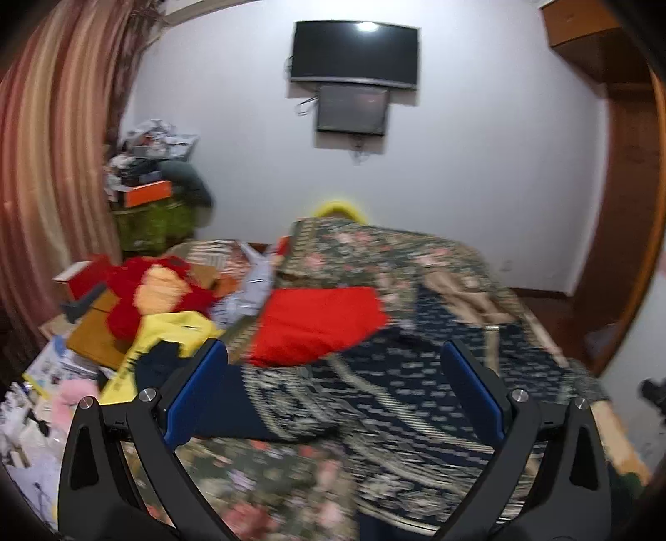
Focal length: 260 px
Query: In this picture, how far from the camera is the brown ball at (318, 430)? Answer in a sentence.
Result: I can't tell, because I don't see any brown ball.
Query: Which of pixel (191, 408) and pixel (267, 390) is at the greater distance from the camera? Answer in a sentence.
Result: That would be pixel (267, 390).
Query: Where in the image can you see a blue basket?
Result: The camera can't see the blue basket from here.
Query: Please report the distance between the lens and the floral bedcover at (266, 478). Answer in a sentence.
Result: I'd say 0.209 meters.
